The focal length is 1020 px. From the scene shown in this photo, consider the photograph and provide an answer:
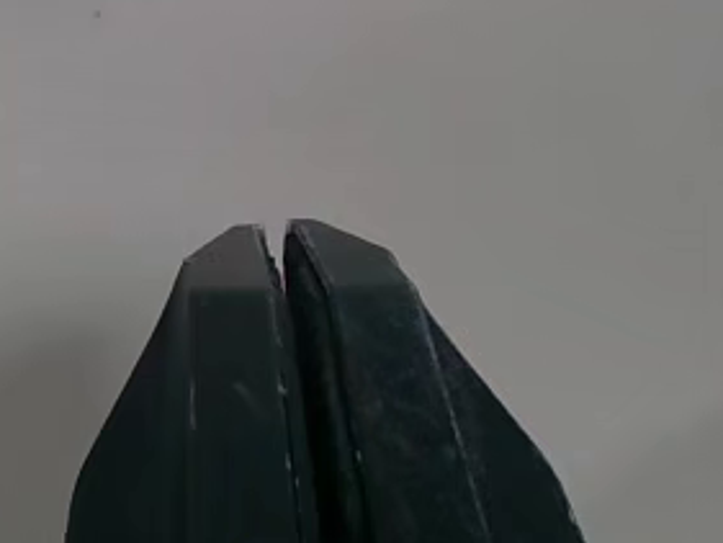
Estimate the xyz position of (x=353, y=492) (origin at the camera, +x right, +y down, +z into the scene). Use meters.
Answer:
(-0.001, 0.014, 0.065)

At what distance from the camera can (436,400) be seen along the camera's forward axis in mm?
72

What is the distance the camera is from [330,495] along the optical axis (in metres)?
0.068

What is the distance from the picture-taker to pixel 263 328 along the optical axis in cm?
7.4

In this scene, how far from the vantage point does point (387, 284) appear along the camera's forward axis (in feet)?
0.265

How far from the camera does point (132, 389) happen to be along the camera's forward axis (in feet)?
0.237

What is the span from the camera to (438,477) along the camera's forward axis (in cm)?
6.7

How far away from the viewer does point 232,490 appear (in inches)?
2.49

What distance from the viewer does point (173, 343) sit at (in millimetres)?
74

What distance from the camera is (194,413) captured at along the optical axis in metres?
0.067
